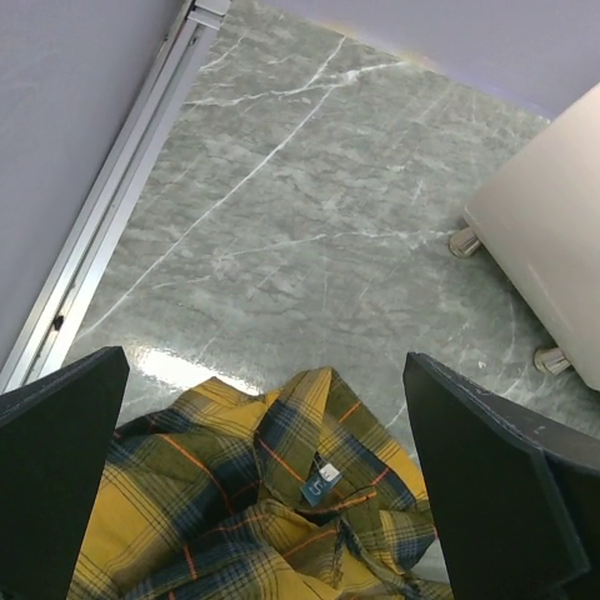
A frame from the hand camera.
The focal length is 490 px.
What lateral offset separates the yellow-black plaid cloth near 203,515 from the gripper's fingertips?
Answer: 45 millimetres to the left
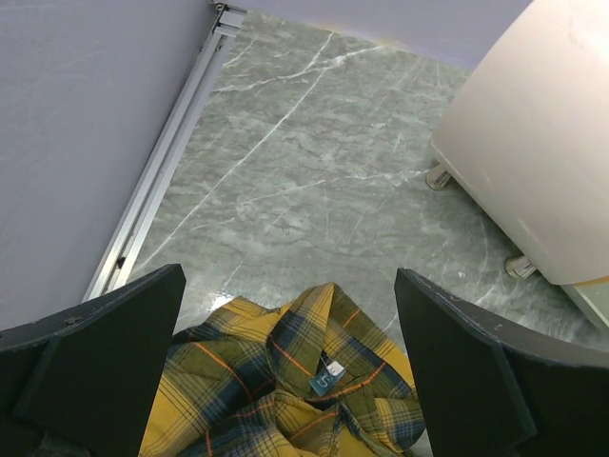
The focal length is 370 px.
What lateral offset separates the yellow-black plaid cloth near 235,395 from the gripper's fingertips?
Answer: 47 millimetres to the left
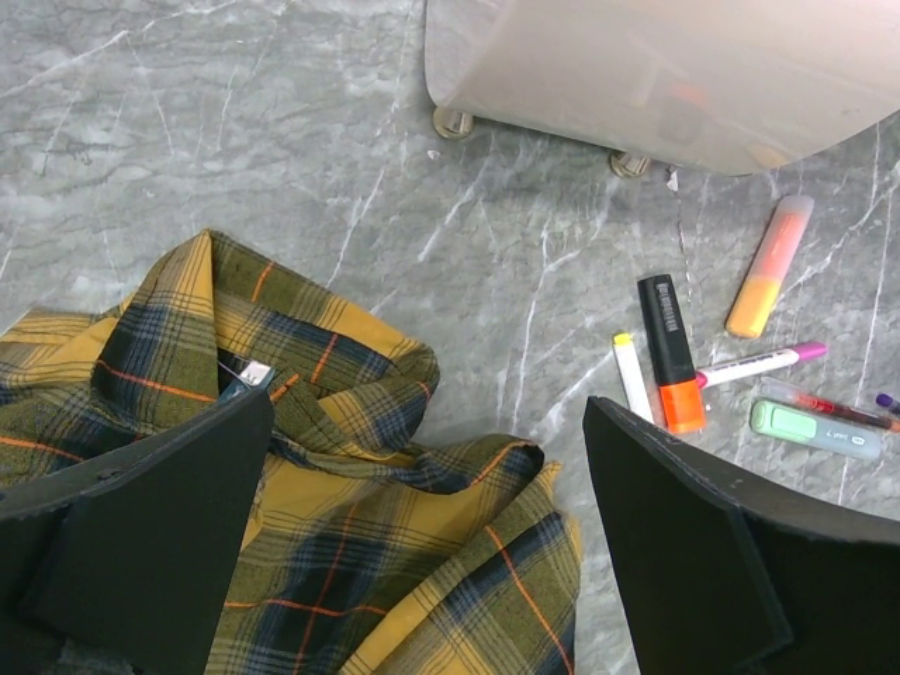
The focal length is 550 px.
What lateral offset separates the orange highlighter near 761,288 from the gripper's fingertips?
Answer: 225 millimetres to the right
